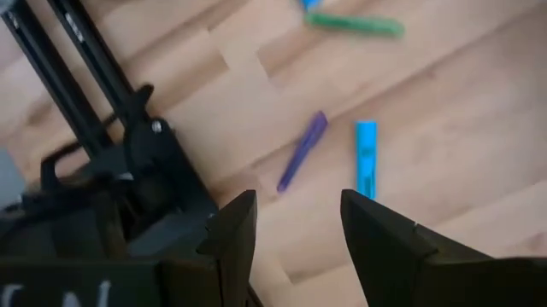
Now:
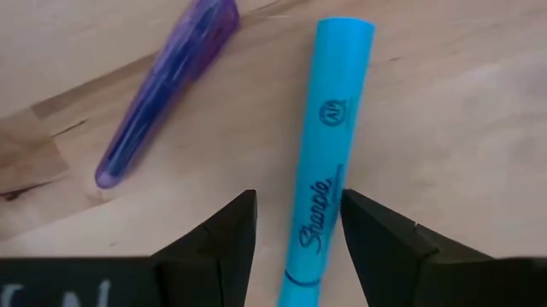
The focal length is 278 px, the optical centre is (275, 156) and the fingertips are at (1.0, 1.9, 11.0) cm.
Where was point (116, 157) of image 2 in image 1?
[284, 181]
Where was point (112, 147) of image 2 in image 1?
[282, 178]
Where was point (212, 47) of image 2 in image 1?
[318, 134]
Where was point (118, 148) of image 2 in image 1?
[285, 178]
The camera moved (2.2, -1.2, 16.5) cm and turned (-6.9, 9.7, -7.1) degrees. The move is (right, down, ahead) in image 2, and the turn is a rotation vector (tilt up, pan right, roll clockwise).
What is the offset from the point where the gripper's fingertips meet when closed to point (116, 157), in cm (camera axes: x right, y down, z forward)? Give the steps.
Same point in image 1: (284, 181)
Lens distortion: small
Without the rotation = (284, 181) rotated by (6.9, -9.7, 7.1) degrees = (236, 146)
Parallax in x = 236 - 116 = 120 px
Pixels from centre = 236 - 275 = -39 px
Depth = (focal length * move right - pixels from centre * move ahead) / parallax = (278 * 2.2 - (-39) * 16.5) / 120 = (611.6 - (-643.5)) / 120 = 1255.1 / 120 = 10.5 cm
Right of the camera = (x - centre x) * depth / focal length = (116 - 275) * 10.5 / 278 = -6.0 cm
Down from the camera = (y - centre y) * depth / focal length = (157 - 156) * 10.5 / 278 = 0.0 cm
Offset = (right, down, depth) - fingertips = (-6.0, 0.0, 10.5) - (1.0, 1.9, 11.0) = (-7.0, -1.9, -0.5) cm
Would the fingertips close on that exact spot? no
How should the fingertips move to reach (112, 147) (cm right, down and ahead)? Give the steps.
Same point in image 1: (282, 178)
Lens distortion: small
Without the rotation = (282, 178) rotated by (6.9, -9.7, 7.1) degrees = (234, 142)
Parallax in x = 234 - 112 = 122 px
Pixels from centre = 234 - 275 = -41 px
Depth = (focal length * move right - pixels from centre * move ahead) / parallax = (278 * 2.2 - (-41) * 16.5) / 122 = (611.6 - (-676.5)) / 122 = 1288.1 / 122 = 10.6 cm
Right of the camera = (x - centre x) * depth / focal length = (112 - 275) * 10.6 / 278 = -6.2 cm
Down from the camera = (y - centre y) * depth / focal length = (147 - 156) * 10.6 / 278 = -0.3 cm
Offset = (right, down, depth) - fingertips = (-6.2, -0.3, 10.6) - (1.0, 1.9, 11.0) = (-7.2, -2.2, -0.4) cm
Would the fingertips close on that exact spot? no
